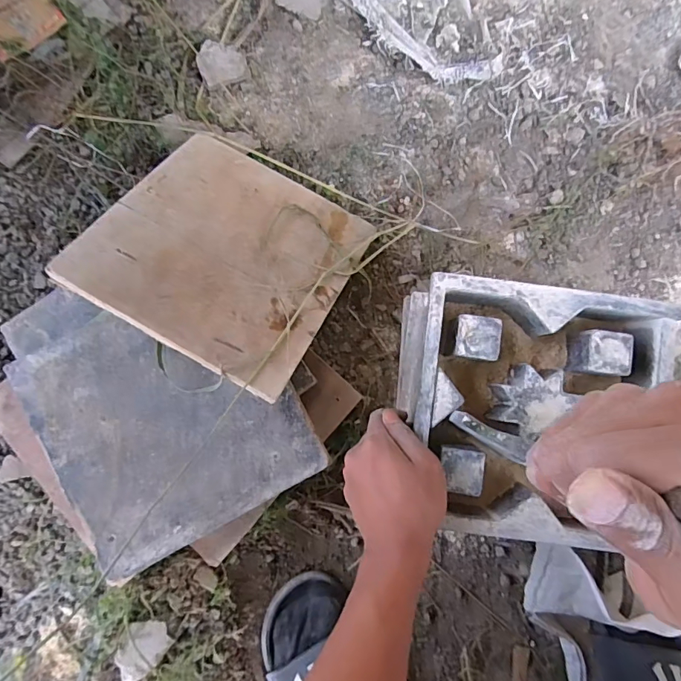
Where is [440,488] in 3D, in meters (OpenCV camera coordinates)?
(0.082, 0.121, 0.368)

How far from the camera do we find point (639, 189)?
55.0 centimetres

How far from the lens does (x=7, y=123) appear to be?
0.510 meters

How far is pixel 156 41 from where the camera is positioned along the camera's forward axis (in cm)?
54.9

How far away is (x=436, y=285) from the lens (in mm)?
407

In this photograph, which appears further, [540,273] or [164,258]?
[540,273]

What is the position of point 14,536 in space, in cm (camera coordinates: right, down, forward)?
(-37.2, 22.3, 51.2)

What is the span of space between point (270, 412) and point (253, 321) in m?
0.098

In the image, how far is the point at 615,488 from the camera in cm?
14.0

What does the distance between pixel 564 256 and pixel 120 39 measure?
60.1 centimetres

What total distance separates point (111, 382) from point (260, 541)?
0.813 feet

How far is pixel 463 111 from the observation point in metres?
0.561

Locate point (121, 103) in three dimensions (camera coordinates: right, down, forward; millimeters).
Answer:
(-257, -278, 527)

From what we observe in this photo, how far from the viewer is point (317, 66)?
562 mm

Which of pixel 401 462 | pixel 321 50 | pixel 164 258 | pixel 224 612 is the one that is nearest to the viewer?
pixel 401 462

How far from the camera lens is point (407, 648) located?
0.309 metres

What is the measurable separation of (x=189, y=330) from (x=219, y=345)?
0.030 meters

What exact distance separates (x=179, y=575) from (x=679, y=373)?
2.064ft

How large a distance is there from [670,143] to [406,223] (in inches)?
12.74

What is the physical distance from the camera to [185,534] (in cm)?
44.8

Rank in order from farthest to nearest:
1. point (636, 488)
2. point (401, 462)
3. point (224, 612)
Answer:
point (224, 612) > point (401, 462) > point (636, 488)

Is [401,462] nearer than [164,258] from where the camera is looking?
Yes

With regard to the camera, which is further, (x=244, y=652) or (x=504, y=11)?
(x=504, y=11)
